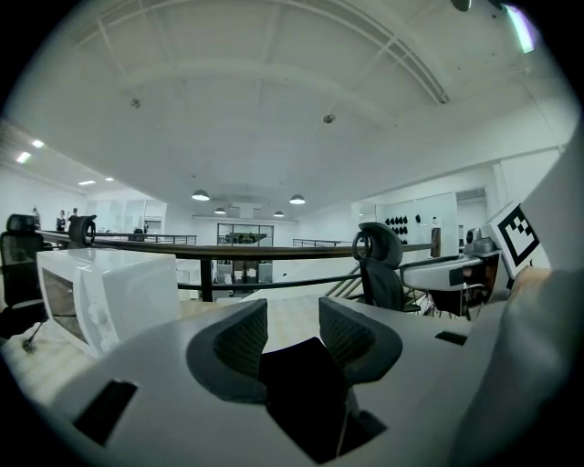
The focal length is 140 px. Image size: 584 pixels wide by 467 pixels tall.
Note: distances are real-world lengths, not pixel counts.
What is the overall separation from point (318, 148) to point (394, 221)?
11.213ft

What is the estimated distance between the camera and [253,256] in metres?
0.746

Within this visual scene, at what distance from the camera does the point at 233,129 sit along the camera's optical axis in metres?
2.504

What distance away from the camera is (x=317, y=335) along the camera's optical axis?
39.8 cm

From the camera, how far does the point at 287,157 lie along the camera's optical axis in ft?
11.726

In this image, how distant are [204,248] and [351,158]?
13.086ft

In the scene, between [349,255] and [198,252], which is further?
[349,255]

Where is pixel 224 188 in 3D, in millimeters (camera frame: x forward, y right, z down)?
(4911, -2700, -1724)

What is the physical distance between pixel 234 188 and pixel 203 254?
507.0 cm

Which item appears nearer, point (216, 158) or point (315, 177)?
point (216, 158)

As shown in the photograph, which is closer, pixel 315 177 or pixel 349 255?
pixel 349 255

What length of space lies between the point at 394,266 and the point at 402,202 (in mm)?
4792

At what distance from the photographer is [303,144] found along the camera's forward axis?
310.1 centimetres

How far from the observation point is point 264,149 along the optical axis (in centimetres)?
322.1

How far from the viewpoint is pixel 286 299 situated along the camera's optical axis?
67.3 centimetres

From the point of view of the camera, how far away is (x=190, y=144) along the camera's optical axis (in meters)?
2.570

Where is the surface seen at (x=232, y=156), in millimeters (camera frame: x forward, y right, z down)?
(3353, -1690, -2110)
